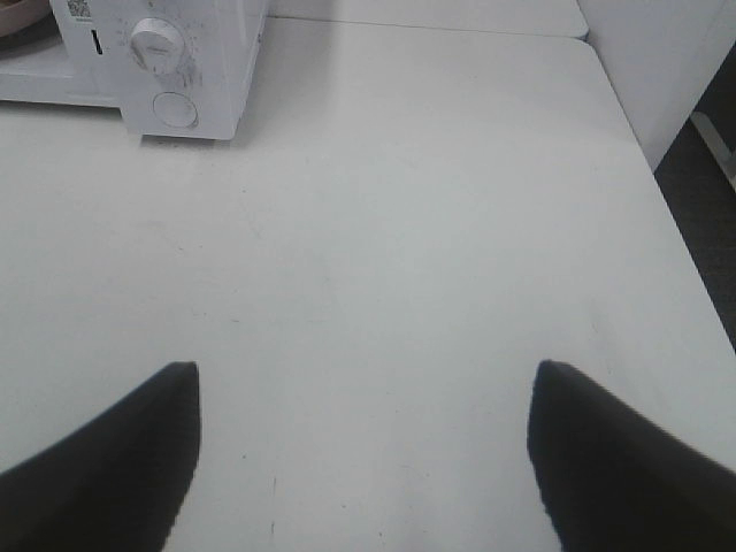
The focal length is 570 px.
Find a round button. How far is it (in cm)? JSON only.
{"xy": [175, 108], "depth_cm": 48.1}
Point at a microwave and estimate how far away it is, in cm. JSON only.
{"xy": [169, 62], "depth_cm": 43.0}
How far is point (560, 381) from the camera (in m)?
0.107
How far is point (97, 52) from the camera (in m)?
0.447
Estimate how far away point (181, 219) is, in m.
0.467
